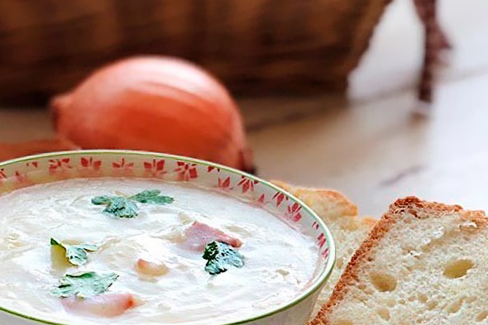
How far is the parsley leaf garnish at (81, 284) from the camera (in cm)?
68.9
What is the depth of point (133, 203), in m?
0.743
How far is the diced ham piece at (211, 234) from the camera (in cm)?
71.6
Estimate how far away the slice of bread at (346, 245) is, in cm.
77.7
